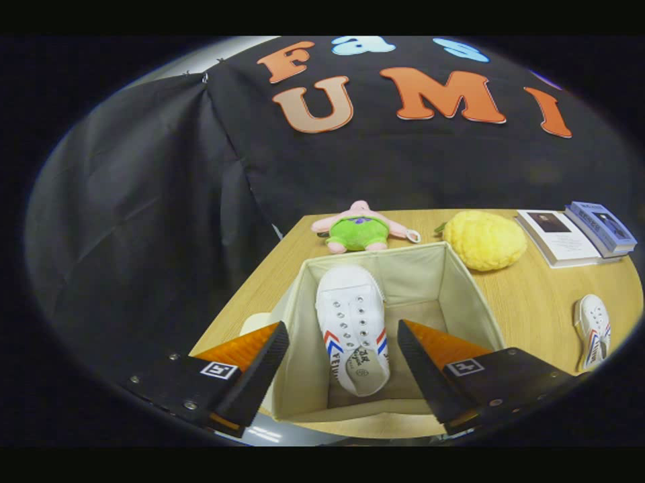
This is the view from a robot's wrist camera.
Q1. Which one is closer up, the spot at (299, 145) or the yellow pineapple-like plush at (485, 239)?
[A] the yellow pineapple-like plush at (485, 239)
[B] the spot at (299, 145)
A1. A

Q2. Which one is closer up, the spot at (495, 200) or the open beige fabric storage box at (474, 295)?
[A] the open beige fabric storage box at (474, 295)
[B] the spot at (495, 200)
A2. A

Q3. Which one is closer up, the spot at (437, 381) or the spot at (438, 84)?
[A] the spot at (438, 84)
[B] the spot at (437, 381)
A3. B

